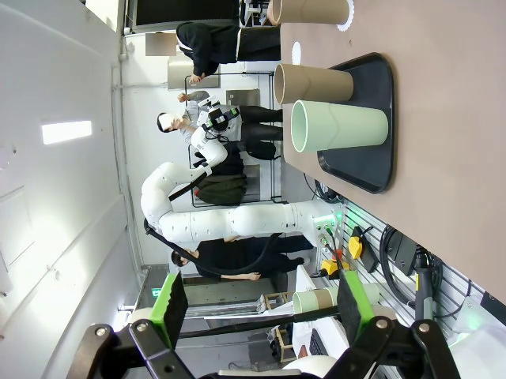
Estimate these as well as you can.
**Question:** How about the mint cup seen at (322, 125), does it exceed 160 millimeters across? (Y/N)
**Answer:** N.

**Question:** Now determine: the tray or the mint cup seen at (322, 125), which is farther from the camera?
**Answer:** The tray, it's more distant.

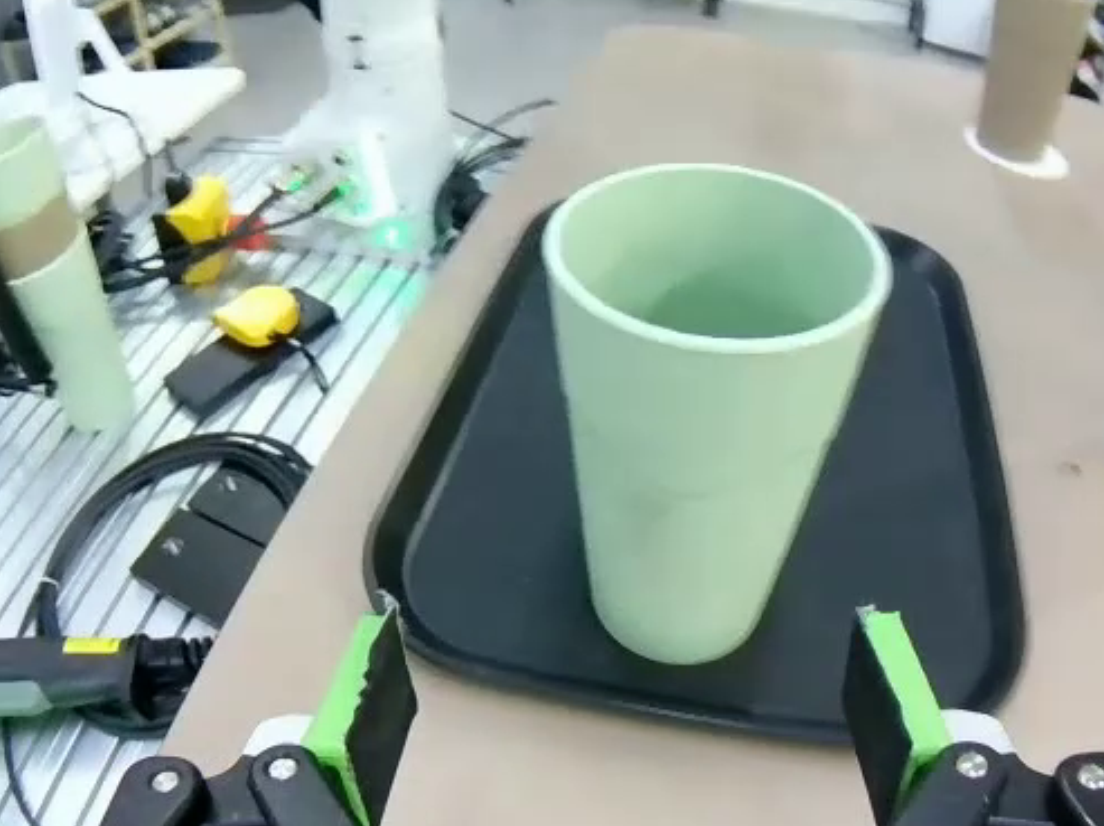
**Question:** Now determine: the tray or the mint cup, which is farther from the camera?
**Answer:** The tray, it's more distant.

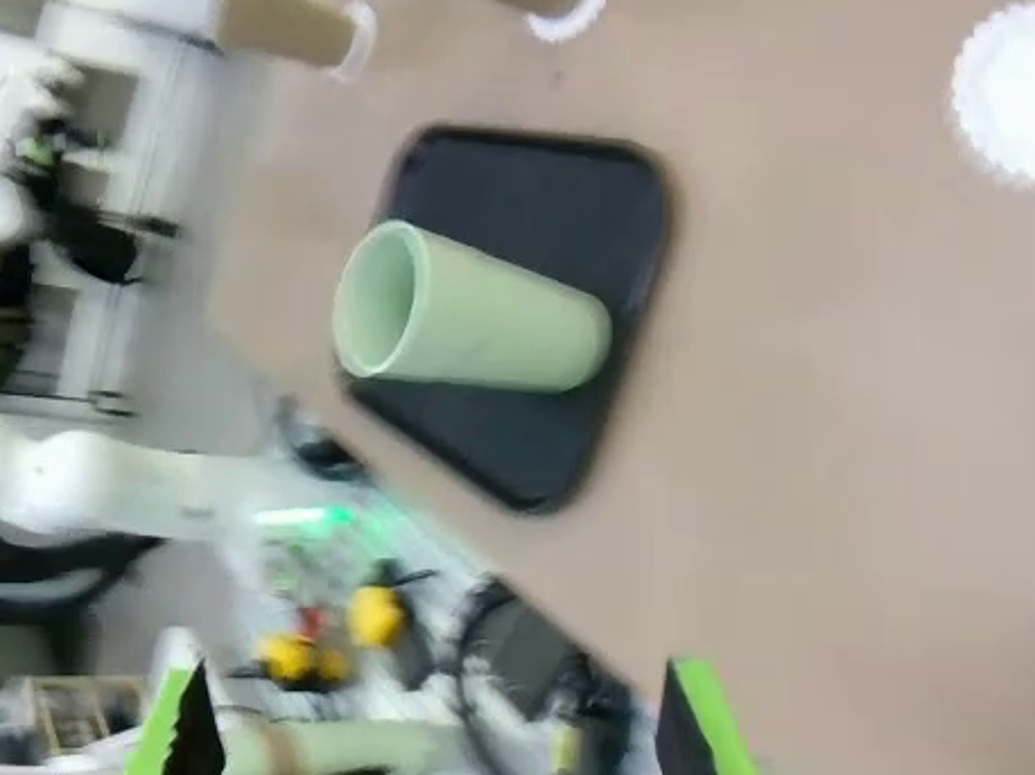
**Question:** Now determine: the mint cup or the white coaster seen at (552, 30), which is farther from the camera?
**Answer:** The white coaster, it's more distant.

